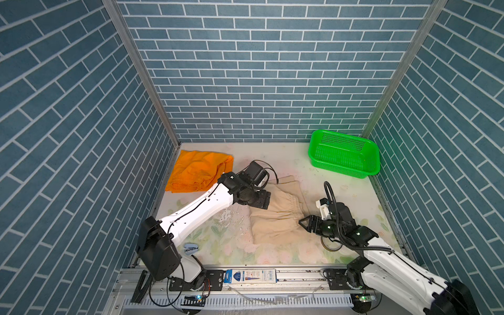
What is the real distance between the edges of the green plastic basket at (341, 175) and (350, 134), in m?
0.285
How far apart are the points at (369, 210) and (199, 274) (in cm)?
81.3
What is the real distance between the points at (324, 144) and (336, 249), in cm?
63.5
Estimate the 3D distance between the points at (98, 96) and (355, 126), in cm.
125.9
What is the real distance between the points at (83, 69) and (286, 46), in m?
0.745
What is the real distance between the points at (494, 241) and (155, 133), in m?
1.403
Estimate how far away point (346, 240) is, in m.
0.614
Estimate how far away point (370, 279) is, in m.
0.609
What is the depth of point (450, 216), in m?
0.677
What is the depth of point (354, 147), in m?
1.176
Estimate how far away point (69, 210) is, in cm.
56.6
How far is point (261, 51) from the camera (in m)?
0.857
